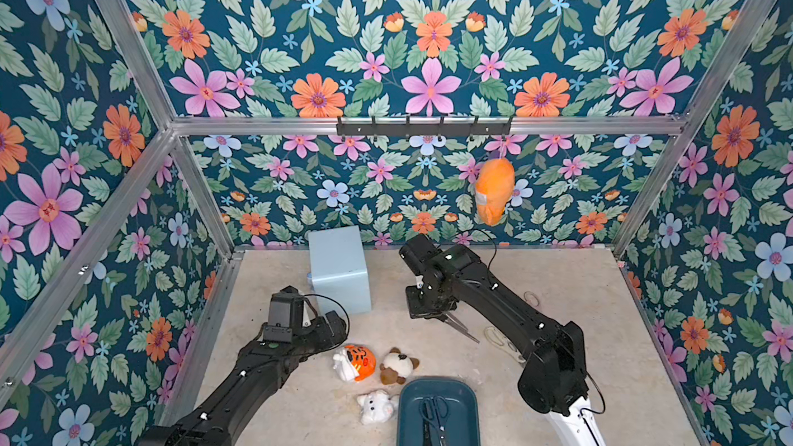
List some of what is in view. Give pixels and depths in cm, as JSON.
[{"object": "orange tiger plush toy", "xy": [354, 362], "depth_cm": 92.4}, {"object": "dark teal storage tray", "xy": [465, 393], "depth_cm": 87.7}, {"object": "orange hanging plush toy", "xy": [496, 178], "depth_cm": 98.4}, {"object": "brown dog plush toy", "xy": [396, 367], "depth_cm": 94.4}, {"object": "white plush toy", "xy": [377, 406], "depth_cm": 88.0}]
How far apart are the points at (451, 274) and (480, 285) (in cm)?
5.2
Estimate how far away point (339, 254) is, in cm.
99.0
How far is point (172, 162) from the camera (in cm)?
99.9
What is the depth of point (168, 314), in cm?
99.2
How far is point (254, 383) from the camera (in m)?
0.560
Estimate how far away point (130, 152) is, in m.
0.849
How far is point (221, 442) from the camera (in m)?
0.441
